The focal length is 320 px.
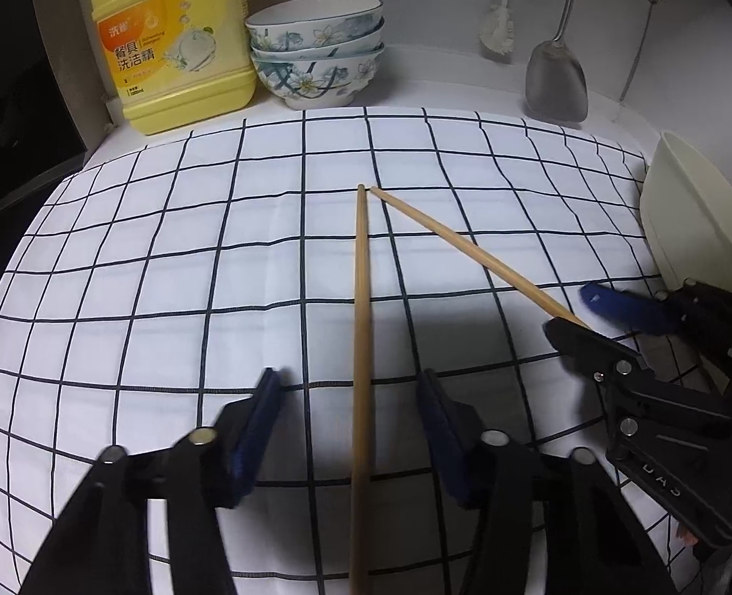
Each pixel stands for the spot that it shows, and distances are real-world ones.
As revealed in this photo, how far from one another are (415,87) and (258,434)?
35.5 cm

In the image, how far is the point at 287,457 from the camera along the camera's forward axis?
0.351 feet

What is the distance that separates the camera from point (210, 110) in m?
0.235

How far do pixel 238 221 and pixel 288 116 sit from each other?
0.106 metres

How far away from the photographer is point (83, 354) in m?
0.118

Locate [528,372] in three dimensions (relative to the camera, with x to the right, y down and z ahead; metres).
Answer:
(0.075, 0.034, 0.130)

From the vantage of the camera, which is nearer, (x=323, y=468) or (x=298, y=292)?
(x=323, y=468)

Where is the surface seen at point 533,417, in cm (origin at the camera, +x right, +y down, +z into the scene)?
(7.4, 5.2, 11.9)

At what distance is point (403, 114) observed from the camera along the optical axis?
0.715 ft

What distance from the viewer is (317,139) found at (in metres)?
0.204

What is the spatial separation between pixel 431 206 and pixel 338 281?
0.077 meters

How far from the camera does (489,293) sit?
152 mm

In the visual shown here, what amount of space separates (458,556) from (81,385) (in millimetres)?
190

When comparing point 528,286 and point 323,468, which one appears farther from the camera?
point 528,286

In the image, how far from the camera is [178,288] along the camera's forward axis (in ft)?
0.472

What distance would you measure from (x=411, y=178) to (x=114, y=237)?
203 mm

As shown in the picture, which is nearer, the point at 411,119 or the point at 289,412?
the point at 289,412

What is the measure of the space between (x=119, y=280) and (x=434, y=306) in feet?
0.573

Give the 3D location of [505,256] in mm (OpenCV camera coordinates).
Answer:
(78, -23, 165)

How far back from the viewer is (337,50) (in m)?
0.184

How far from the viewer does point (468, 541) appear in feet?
0.300

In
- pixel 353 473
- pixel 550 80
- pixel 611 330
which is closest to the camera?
pixel 353 473

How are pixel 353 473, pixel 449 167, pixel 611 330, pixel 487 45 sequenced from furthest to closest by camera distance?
pixel 487 45, pixel 449 167, pixel 611 330, pixel 353 473
